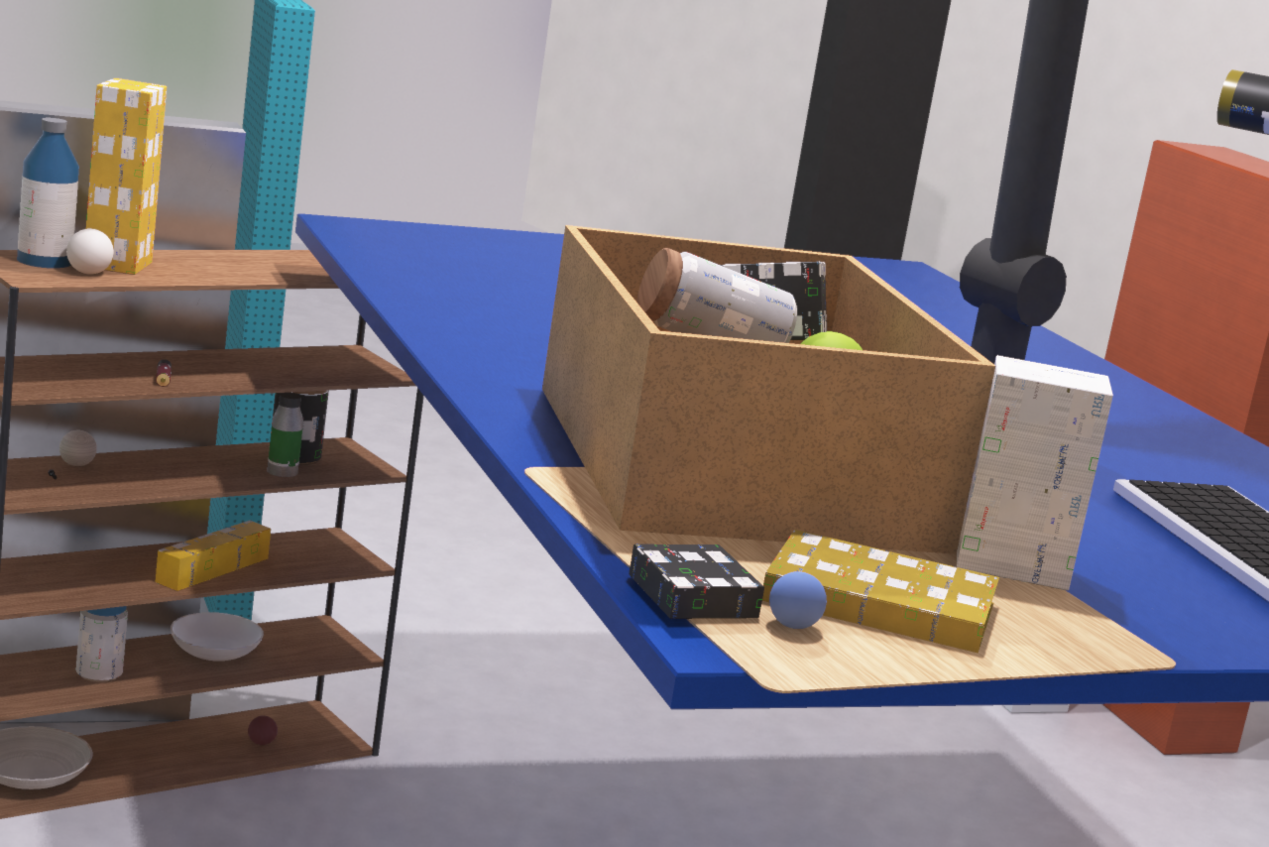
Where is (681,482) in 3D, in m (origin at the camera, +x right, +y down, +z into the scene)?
(0.039, 0.049, 1.667)

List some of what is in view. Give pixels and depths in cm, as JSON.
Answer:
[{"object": "box", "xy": [696, 581], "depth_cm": 150.6}]

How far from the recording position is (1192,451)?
86.55 inches

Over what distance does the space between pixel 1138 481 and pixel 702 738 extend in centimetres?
134.8

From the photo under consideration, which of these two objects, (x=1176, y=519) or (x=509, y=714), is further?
(x=509, y=714)

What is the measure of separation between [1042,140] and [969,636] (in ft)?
2.355

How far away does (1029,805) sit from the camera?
314.7 cm

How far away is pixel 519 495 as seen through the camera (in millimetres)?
1748

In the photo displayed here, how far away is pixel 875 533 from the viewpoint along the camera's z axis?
5.637 ft

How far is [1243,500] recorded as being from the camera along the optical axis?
1.983m

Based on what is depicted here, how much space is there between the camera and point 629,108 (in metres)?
6.457

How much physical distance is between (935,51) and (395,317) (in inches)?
81.28

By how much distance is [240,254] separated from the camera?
9.062 ft

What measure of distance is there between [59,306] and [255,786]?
0.718 m

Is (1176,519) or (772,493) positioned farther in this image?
(1176,519)

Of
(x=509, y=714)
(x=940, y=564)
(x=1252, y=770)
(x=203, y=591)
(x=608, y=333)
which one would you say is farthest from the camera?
(x=1252, y=770)

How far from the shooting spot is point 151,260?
263.5cm

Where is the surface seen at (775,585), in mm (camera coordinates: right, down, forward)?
(106, 121, 1509)
